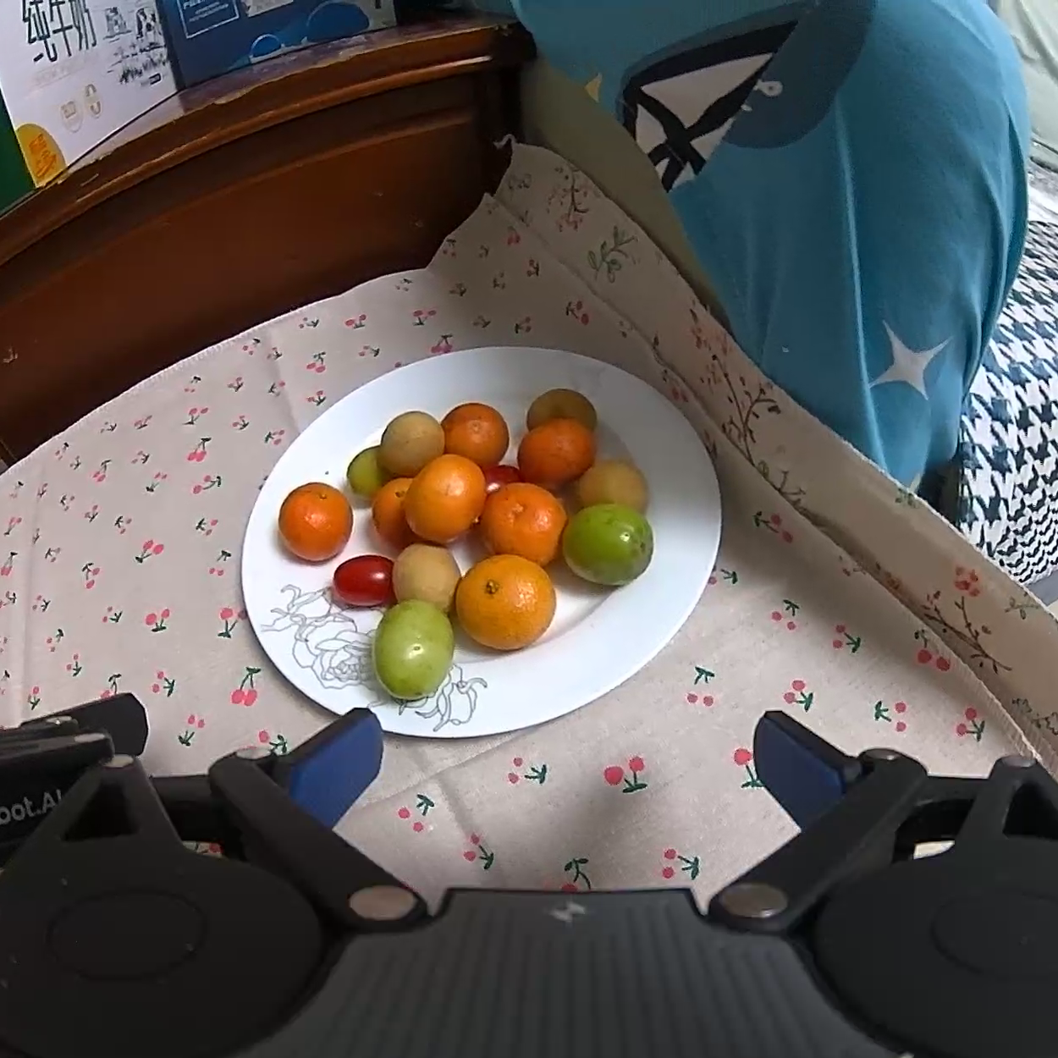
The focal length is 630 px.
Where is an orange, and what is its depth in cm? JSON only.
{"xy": [507, 597], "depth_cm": 20.9}
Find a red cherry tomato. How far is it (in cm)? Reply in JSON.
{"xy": [361, 582], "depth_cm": 23.2}
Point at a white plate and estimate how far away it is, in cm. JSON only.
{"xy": [601, 636], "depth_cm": 21.9}
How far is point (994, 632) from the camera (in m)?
0.175
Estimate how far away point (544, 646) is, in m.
0.223
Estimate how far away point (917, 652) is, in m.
0.202
